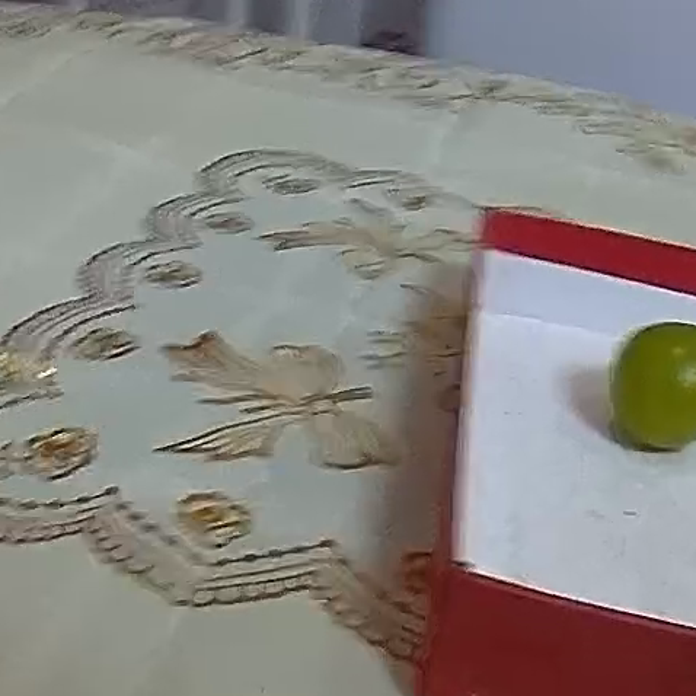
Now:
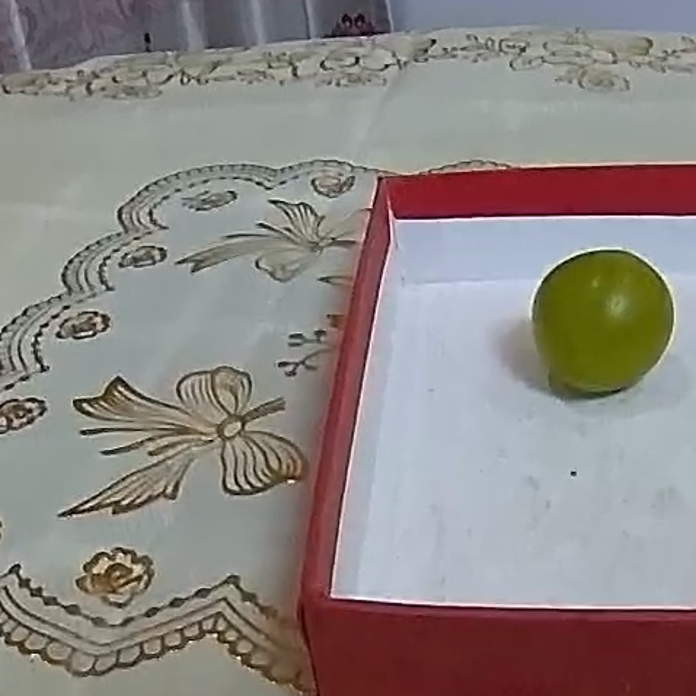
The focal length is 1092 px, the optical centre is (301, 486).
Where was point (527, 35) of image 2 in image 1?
[591, 99]
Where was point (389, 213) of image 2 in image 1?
[489, 243]
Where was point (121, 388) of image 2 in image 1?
[213, 342]
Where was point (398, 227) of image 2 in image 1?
[493, 258]
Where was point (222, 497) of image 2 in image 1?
[314, 466]
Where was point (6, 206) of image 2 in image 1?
[86, 139]
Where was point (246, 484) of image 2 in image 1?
[337, 459]
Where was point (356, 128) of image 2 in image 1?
[429, 150]
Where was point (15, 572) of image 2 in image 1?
[111, 494]
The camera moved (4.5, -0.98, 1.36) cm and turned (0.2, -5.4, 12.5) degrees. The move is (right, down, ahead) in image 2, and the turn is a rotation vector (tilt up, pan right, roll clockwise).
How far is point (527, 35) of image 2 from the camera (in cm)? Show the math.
Same point in image 1: (591, 99)
Lens distortion: too large to triangulate
Depth by eye ~ 56.4 cm
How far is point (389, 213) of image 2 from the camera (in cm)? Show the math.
Same point in image 1: (489, 243)
Lens distortion: small
With the camera's turn undone = (489, 243) rotated by (-0.2, 5.4, -12.5) degrees = (538, 196)
Disparity in x = 538 - 389 = 149 px
Pixels from centre = 538 - 301 = 237 px
Depth = (focal length * move right - pixels from centre * move ahead) / disparity = (1092 * 4.5 - 237 * 1.36) / 149 = (4914 - 322.32) / 149 = 4591.68 / 149 = 30.8 cm
